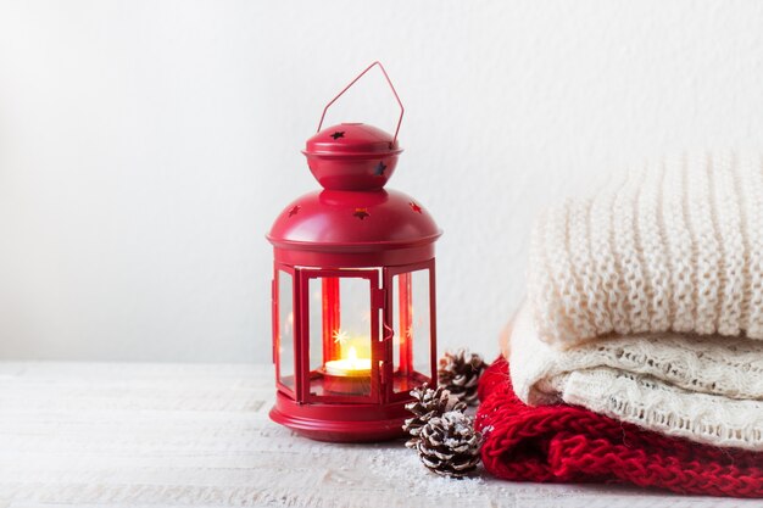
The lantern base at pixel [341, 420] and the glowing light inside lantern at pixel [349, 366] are 4.9 cm apart.
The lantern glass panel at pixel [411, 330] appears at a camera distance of 111.4 cm.
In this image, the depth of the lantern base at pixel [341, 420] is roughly 107.9 cm.
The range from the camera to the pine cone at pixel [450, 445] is 100.1 cm.
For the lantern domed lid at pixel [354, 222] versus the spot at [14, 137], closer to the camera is the lantern domed lid at pixel [354, 222].
